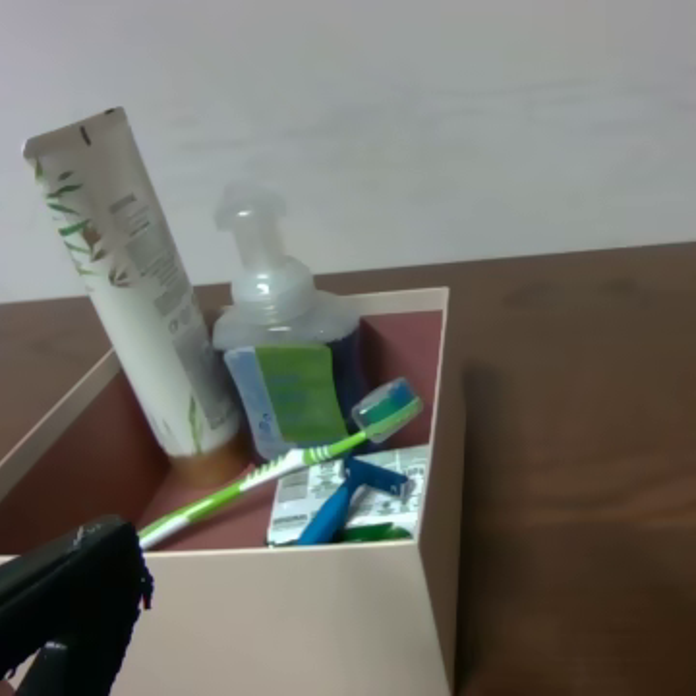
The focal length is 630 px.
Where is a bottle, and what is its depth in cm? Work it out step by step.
Location: (289, 329)
Endpoints: (215, 340), (329, 294)
Size in the image = √((329 − 215)² + (340 − 294)²) = 123 px
Actual size ≈ 6.3 cm
Depth = focal length × actual size ÷ size in the image = 630 × 6.3 ÷ 123 = 32.3 cm
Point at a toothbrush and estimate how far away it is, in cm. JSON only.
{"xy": [387, 408], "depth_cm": 33.3}
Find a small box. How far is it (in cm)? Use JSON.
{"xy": [314, 619], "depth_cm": 21.9}
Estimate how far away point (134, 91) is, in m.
0.563
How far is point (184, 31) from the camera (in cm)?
53.3
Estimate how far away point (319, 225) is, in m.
0.617
